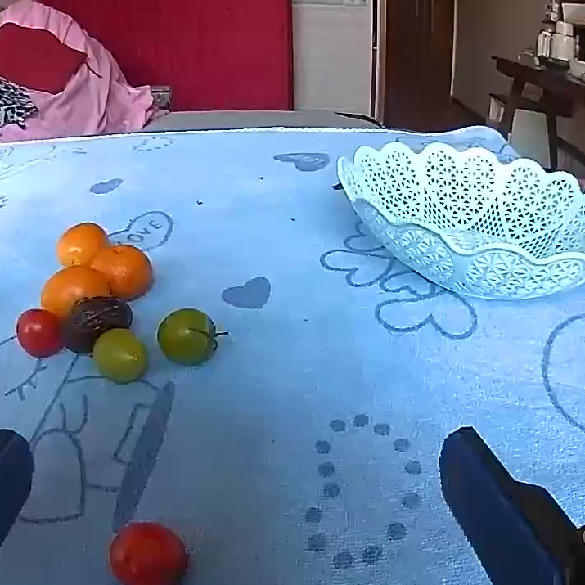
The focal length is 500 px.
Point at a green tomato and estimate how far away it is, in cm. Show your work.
Location: (116, 353)
Opposite edges: (100, 336), (140, 376)
Size in pixels = sqrt((140 - 100)^2 + (376 - 336)^2) = 57 px
Real size ≈ 2.9 cm
Depth = focal length * real size / size in pixels = 500 * 2.9 / 57 = 25.4 cm
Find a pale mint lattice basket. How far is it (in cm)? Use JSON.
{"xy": [484, 227], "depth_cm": 37.5}
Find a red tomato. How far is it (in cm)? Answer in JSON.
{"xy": [148, 556], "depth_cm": 15.1}
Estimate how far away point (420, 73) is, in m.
4.899
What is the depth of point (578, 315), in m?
0.270
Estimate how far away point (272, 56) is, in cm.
293.7
